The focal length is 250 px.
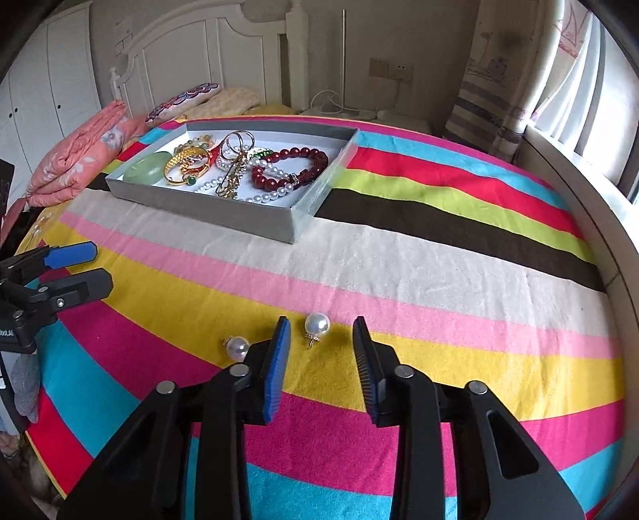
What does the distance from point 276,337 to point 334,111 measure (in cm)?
96.3

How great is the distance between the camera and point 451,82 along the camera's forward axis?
0.682m

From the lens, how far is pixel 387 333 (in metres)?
0.131

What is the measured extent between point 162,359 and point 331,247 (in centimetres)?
13.6

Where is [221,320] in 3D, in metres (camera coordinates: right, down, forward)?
(-0.060, 0.034, 0.136)

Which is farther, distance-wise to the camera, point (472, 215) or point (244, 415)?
point (472, 215)

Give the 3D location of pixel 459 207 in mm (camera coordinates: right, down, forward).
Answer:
(135, -55, 208)

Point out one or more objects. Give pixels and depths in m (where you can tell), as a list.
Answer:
- grey tray (223, 212): 0.173 m
- folded pink quilt (79, 159)
- dark red bead bracelet (295, 164)
- striped bedspread (399, 260): 0.165 m

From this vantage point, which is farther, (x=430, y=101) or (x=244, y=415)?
(x=430, y=101)

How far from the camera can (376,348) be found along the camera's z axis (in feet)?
0.315

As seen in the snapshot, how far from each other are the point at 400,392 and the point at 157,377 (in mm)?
130

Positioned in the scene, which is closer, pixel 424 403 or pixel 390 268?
pixel 424 403

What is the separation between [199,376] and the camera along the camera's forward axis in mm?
113

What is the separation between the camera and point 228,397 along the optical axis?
0.063m

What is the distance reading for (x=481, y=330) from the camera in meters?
0.129

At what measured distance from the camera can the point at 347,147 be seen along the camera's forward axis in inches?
8.47

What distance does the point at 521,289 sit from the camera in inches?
5.78

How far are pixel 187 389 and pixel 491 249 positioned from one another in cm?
22.4
